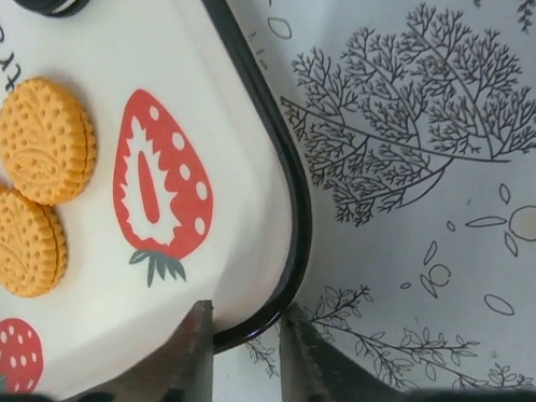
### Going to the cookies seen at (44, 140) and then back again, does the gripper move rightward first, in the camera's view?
no

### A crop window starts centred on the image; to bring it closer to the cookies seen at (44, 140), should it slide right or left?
left

